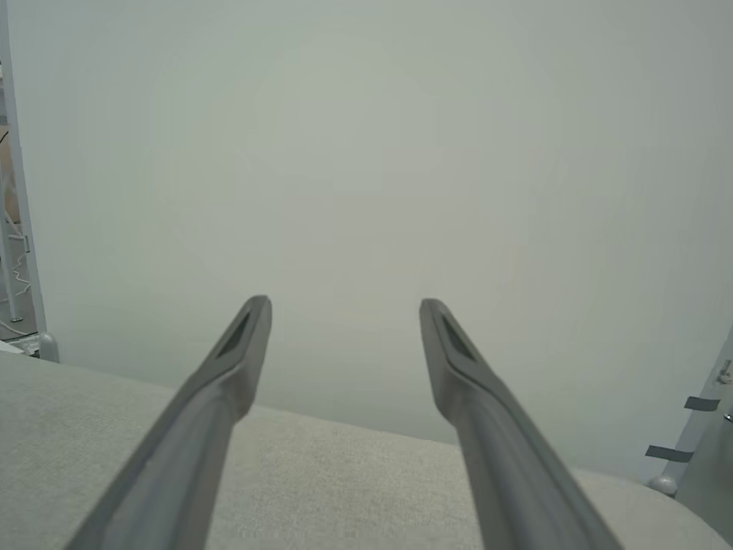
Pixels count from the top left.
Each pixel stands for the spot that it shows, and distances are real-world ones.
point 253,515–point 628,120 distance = 60 cm
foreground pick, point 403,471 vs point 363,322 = point 403,471
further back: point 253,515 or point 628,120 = point 628,120
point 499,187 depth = 53 cm
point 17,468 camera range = 29 cm
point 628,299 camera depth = 54 cm
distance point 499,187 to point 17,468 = 62 cm
